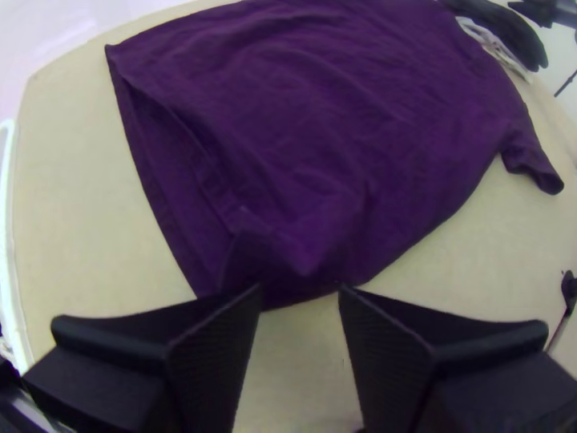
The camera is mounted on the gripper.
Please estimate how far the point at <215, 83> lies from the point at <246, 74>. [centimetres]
Around 3.8 centimetres.
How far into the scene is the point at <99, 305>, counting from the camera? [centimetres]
Around 18.1 centimetres.
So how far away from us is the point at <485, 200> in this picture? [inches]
Around 10.4 inches.
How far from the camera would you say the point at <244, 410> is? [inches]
Around 6.5 inches.
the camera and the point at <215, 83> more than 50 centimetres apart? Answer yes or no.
No.
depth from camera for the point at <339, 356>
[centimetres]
Around 18.7 centimetres.
